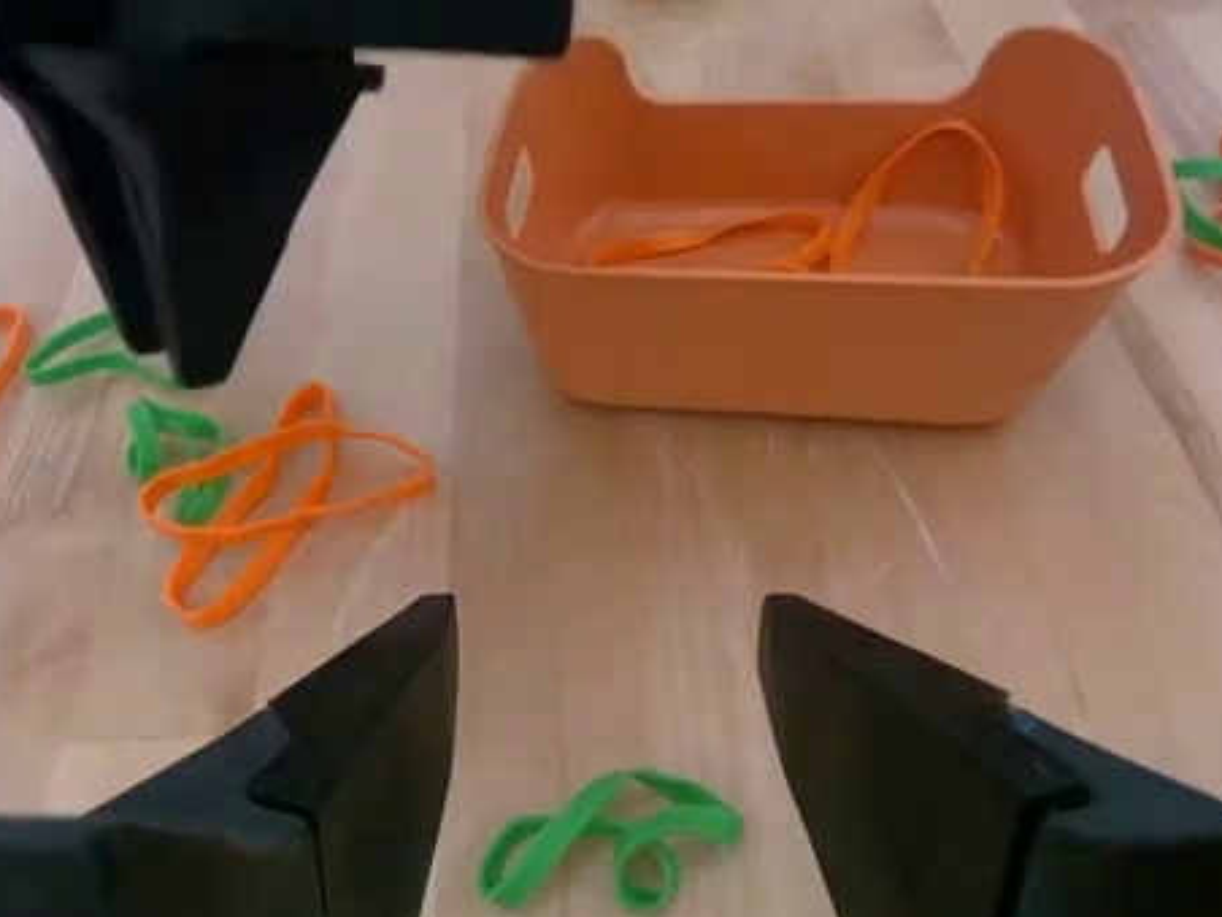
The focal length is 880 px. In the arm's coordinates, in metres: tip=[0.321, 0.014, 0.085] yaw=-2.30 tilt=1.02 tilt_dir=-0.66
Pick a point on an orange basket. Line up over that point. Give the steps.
Orange basket: at (901, 339)
Going straight down, the gripper lands at: (634, 853)
Offset right in the picture ≈ 0.068 m
Offset up in the picture ≈ 0.097 m
Picture right, in the arm's axes = (cos(yaw), sin(yaw)) = (cos(-2.30), sin(-2.30)) = (-0.666, -0.746)
Picture up, in the arm's axes = (-sin(yaw), cos(yaw)) = (0.746, -0.666)
Move = offset right × picture right + offset up × picture up = 0.068 × (-0.666, -0.746) + 0.097 × (0.746, -0.666) = (0.027, -0.115) m
New position = tip + move = (0.321, 0.014) + (0.027, -0.115) = (0.348, -0.101) m
Distance to move = √(0.027² + (-0.115)²) = 0.118 m
Lined up to begin with (within 0.02 m)? 0.118 ≥ 0.02, so no
